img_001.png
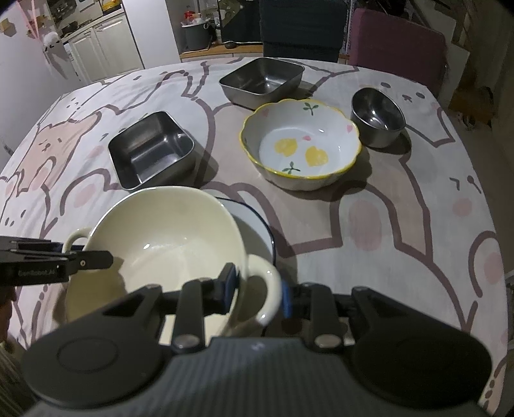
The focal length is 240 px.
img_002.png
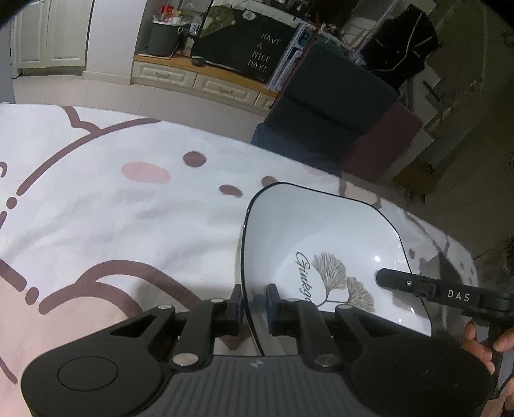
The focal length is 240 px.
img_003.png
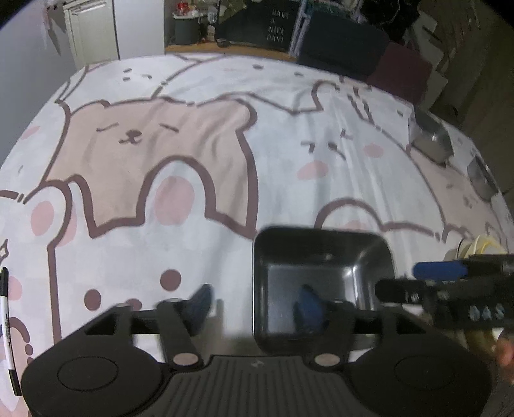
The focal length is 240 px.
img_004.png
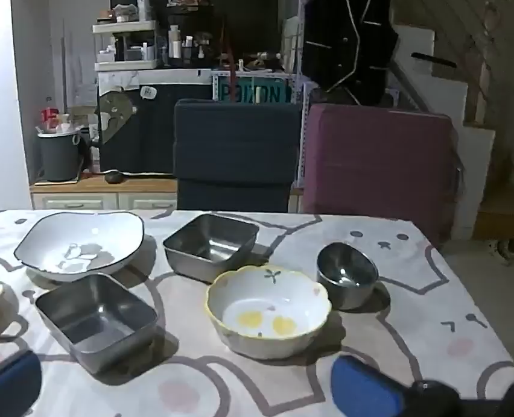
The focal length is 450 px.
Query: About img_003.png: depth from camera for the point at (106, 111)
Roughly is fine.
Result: approximately 12 inches
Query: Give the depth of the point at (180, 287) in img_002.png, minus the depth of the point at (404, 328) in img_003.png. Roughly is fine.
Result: 4 inches
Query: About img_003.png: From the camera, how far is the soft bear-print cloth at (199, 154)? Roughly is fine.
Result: approximately 11 inches
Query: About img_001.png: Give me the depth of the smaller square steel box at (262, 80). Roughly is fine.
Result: approximately 16 inches
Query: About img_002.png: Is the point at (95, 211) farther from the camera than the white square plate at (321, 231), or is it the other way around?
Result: the white square plate at (321, 231)
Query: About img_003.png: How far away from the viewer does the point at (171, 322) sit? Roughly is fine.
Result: approximately 3 inches
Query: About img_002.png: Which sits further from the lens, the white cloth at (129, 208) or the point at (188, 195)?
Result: the point at (188, 195)
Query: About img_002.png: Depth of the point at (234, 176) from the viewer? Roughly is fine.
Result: approximately 10 inches
